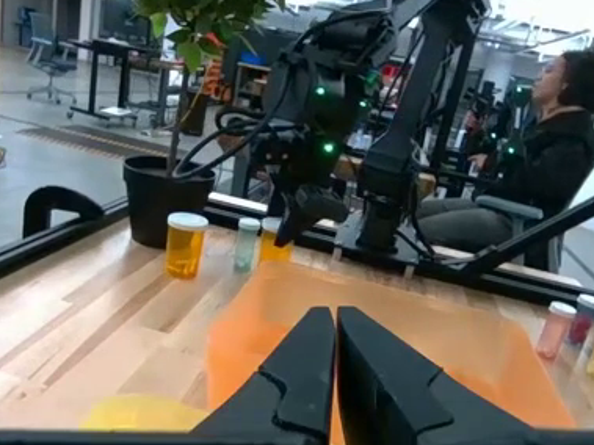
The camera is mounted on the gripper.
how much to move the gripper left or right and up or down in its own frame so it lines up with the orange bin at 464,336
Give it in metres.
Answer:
Right 0.160 m; down 0.206 m.
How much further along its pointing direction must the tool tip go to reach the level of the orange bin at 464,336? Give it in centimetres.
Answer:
35.3 cm.
